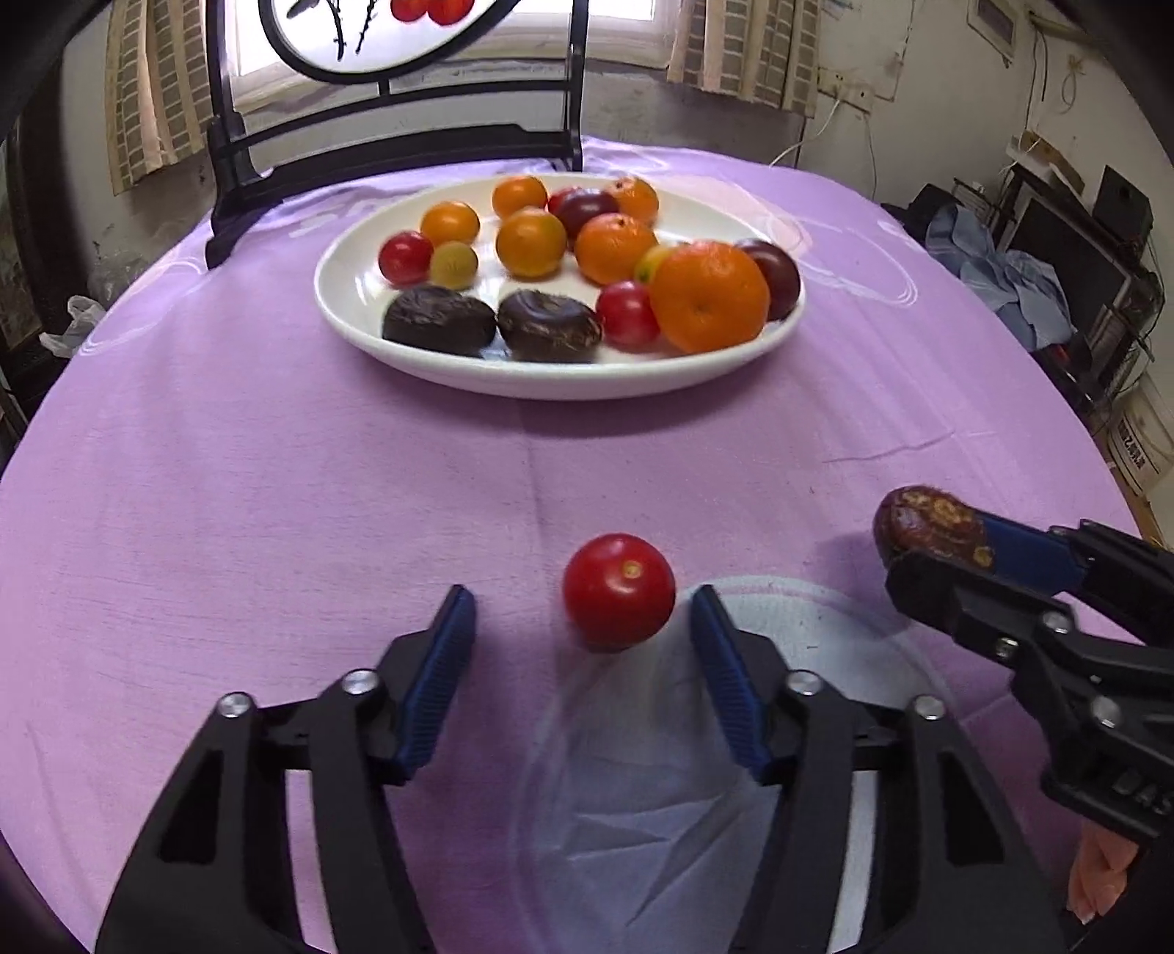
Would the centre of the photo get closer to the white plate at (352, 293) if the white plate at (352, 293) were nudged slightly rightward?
Yes.
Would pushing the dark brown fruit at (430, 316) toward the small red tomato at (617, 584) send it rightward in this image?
Yes.
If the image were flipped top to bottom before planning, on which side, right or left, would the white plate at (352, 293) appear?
Left.
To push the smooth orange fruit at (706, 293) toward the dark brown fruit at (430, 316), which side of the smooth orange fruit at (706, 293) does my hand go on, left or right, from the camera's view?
Right.
